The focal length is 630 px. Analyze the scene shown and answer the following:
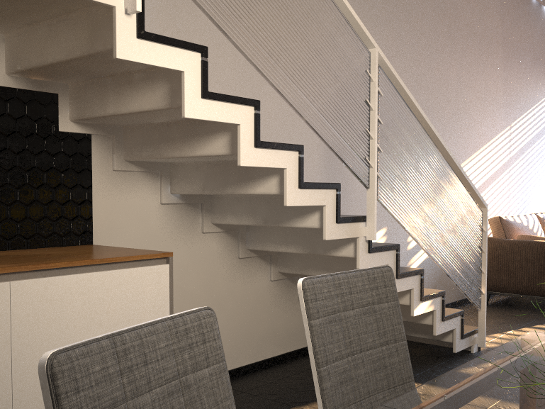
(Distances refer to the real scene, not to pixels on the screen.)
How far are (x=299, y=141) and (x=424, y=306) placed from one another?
1.38 metres

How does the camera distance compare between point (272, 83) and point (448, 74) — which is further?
point (448, 74)

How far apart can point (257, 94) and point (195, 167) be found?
0.90m

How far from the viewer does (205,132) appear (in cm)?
281

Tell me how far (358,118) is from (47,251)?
5.17 feet

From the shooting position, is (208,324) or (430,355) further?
(430,355)

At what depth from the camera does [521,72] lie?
7.39m

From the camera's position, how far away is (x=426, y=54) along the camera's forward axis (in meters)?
5.61

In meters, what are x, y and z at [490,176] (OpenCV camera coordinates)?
(2.39, -0.31, 6.77)

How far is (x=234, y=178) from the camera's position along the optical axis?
122 inches

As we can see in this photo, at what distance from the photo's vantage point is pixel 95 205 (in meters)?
3.12

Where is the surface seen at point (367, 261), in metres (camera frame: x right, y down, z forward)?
(0.51, 0.30, 3.32)

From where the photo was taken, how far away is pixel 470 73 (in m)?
6.33

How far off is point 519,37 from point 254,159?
19.1 ft

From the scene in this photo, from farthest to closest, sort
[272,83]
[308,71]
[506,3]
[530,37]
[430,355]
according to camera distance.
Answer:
[530,37], [506,3], [430,355], [308,71], [272,83]

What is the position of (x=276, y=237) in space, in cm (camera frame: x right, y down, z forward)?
(2, 19, 372)

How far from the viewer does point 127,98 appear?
2.69m

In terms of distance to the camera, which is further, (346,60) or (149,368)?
(346,60)

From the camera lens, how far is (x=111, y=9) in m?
2.25

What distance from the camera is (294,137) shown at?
167 inches

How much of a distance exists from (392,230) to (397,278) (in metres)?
1.72

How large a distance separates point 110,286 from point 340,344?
1.13 m

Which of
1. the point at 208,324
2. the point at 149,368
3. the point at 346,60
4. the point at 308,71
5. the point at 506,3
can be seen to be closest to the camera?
the point at 149,368
